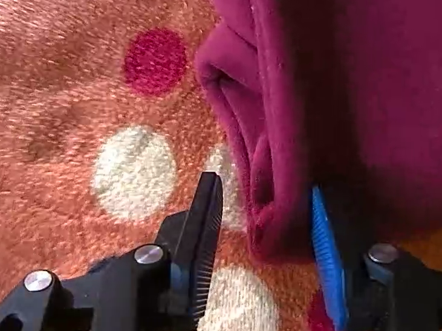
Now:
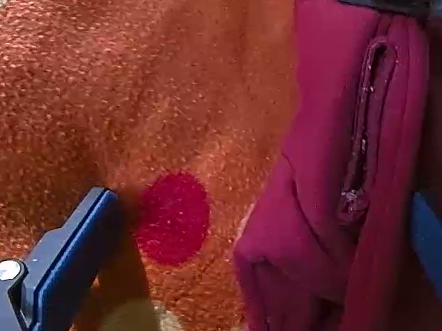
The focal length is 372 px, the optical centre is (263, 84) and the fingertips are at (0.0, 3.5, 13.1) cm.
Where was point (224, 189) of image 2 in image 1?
[196, 33]
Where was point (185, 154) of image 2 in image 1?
[158, 15]
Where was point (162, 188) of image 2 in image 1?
[144, 40]
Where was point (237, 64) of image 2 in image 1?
out of view
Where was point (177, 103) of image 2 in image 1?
out of view
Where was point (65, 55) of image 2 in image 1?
out of view
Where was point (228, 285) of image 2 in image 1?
[208, 106]
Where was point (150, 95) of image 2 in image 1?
out of view
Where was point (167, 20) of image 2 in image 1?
out of view
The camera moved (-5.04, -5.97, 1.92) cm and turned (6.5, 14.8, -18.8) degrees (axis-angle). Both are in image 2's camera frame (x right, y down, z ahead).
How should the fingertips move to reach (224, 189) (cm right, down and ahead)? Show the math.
Match in image 1: (196, 33)
Lens distortion: small
Corrected for the turn = (196, 33) rotated by (-6.5, -14.8, 18.8) degrees = (108, 36)
Shift in y = 36 - 189 = -153 px
Pixels from centre = 36 - 84 = -48 px
Depth = (focal length · move down - pixels from centre · move ahead) / shift = (372 · (-5.97) - (-48) · 1.92) / (-153) = (-2220.84 - (-92.16)) / (-153) = -2128.68 / (-153) = 13.9 cm
Right of the camera ≈ -1.5 cm
Down from the camera ≈ 4.1 cm
Offset = (right, down, depth) - fingertips = (-1.5, 4.1, 13.9) - (0.0, 3.5, 13.1) = (-1.5, 0.6, 0.8) cm
Between the fingers? maybe
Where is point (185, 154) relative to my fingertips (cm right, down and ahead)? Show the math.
Match in image 1: (158, 15)
Lens distortion: small
Corrected for the turn = (158, 15) rotated by (-6.5, -14.8, 18.8) degrees = (74, 3)
Shift in y = 3 - 154 = -151 px
Pixels from centre = 3 - 84 = -81 px
Depth = (focal length · move down - pixels from centre · move ahead) / shift = (372 · (-5.97) - (-81) · 1.92) / (-151) = (-2220.84 - (-155.52)) / (-151) = -2065.32 / (-151) = 13.7 cm
Right of the camera = (x - centre x) · depth / focal length = (185 - 263) · 13.7 / 372 = -2.9 cm
Down from the camera = (y - centre y) · depth / focal length = (154 - 84) · 13.7 / 372 = 2.6 cm
Offset = (right, down, depth) - fingertips = (-2.9, 2.6, 13.7) - (0.0, 3.5, 13.1) = (-2.9, -0.9, 0.6) cm
Between the fingers? maybe
